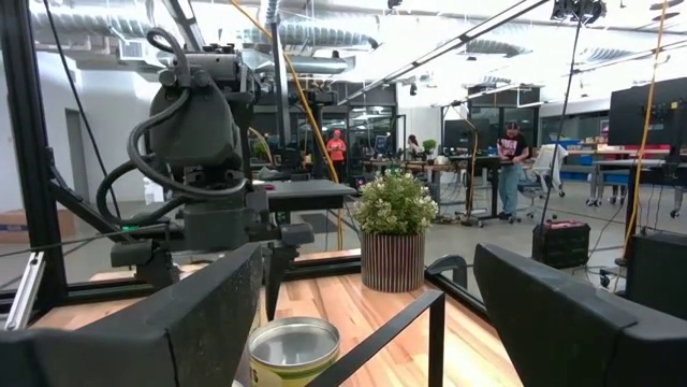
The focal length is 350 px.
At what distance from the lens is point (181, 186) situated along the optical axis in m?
0.28

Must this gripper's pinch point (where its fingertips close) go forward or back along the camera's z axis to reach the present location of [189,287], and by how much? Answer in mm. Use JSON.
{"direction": "back", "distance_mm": 35}

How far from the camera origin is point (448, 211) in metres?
4.51

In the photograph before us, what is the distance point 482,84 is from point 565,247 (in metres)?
2.89

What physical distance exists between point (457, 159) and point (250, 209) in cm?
426.0

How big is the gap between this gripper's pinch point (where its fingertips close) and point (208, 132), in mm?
202

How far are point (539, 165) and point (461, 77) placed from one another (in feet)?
5.63

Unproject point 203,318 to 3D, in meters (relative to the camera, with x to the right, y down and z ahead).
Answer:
(-0.028, 0.025, 0.070)

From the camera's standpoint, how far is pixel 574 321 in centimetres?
6.8

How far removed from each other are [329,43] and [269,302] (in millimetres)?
4420

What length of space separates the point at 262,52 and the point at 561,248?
4097 millimetres

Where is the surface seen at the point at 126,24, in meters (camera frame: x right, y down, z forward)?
(-2.347, -1.860, 3.756)

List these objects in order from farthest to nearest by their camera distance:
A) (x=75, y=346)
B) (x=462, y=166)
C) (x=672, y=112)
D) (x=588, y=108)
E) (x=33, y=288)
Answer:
(x=588, y=108) → (x=462, y=166) → (x=672, y=112) → (x=33, y=288) → (x=75, y=346)

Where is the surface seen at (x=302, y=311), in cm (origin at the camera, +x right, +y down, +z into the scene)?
(-6.9, 20.5, 61.4)

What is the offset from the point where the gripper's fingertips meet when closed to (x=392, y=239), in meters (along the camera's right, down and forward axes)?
(0.087, 0.066, 0.556)

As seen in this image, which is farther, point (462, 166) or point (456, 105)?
point (456, 105)

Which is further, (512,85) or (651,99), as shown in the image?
(512,85)

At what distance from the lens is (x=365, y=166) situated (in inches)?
193.13

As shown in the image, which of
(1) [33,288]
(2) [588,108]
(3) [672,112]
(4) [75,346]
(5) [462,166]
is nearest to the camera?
(4) [75,346]

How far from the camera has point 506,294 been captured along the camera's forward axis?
0.09 metres

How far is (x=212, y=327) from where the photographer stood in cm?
7.4

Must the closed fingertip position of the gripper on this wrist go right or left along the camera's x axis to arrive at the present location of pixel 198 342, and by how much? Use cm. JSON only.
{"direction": "left", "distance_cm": 3.9}

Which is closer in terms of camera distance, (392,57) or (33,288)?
(33,288)

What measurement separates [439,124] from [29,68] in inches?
198.34

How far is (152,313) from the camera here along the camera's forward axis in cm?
6.3

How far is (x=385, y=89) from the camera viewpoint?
5076 millimetres

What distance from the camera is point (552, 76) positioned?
491.2cm
